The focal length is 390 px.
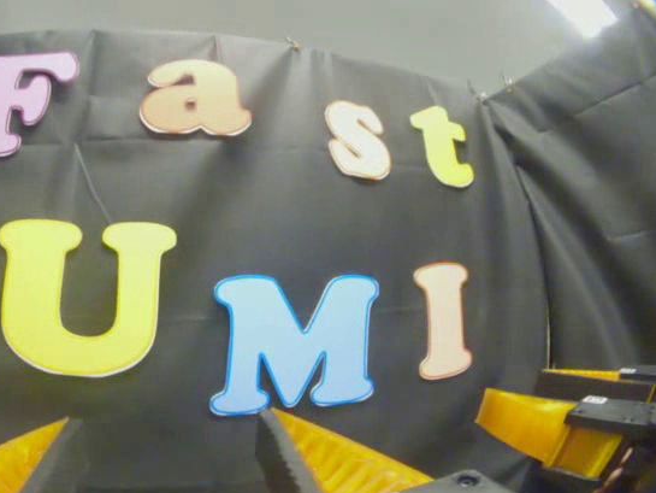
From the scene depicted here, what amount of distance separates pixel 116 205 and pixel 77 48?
523 millimetres

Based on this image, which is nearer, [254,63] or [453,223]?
[254,63]

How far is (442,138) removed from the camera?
3.847 feet

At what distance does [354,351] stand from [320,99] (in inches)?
28.30

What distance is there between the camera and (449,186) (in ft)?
3.79

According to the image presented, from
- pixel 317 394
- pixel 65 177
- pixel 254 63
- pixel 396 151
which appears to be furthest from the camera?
pixel 396 151

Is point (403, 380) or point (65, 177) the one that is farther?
point (403, 380)

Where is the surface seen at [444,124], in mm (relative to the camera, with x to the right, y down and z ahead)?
(427, -434, 1201)

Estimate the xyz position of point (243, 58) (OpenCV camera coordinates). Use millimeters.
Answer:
(-179, -576, 920)

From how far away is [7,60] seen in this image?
0.60 metres

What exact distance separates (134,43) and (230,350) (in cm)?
88.9

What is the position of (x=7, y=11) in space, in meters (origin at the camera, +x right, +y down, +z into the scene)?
(-1.621, -1.650, 1.256)

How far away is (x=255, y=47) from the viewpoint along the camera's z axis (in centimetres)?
94.5

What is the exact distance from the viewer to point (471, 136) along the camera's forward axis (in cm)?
128.1

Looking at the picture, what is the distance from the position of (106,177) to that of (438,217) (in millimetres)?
880

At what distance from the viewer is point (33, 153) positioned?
0.61m

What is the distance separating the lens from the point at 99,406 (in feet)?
1.89

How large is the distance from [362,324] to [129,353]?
0.51 m

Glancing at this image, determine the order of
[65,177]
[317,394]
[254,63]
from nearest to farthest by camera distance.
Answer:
1. [65,177]
2. [317,394]
3. [254,63]

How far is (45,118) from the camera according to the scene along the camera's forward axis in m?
0.64

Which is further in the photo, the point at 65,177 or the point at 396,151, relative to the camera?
the point at 396,151

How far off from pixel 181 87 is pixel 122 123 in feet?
0.61

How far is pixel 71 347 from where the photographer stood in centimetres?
57.1
